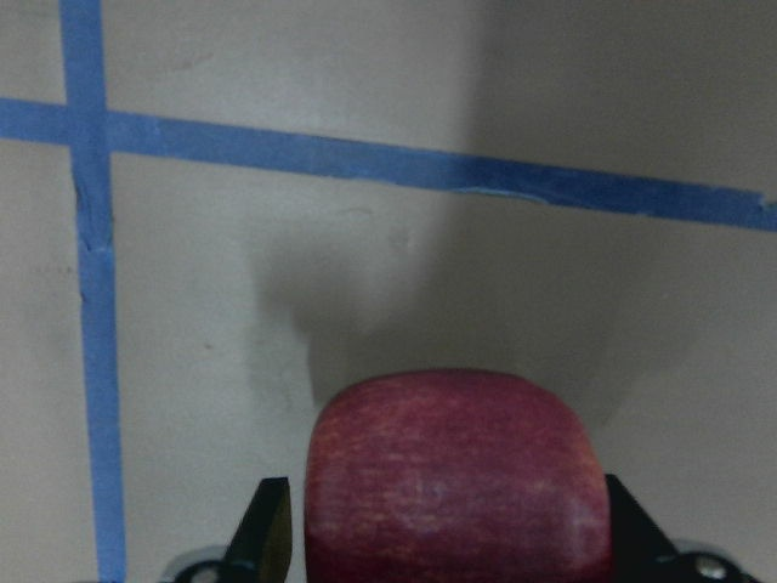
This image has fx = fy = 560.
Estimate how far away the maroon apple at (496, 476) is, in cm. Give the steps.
Physical size ≈ 6.5 cm
Edge pixels: (307, 476), (602, 476)
Apparent size = 602 − 307 = 295 px
Depth = focal length × physical size / apparent size = 560 × 6.5 / 295 = 12.3 cm
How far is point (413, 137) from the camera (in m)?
0.144
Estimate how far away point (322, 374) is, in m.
0.169
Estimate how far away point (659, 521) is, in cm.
19.0
